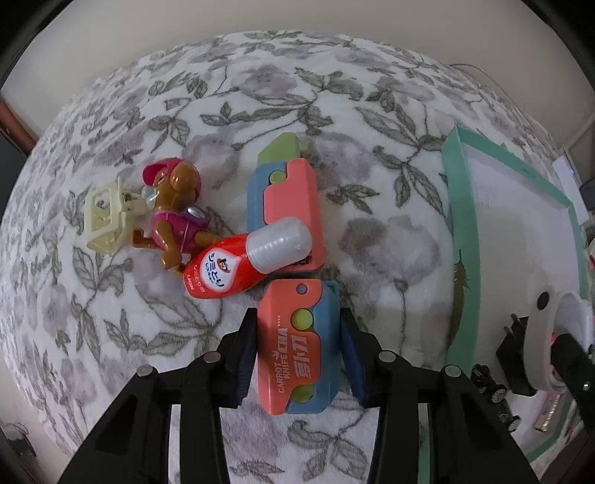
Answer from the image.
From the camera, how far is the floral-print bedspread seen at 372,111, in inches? 6.5
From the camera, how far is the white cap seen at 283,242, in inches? 3.5
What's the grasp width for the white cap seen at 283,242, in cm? 1.8
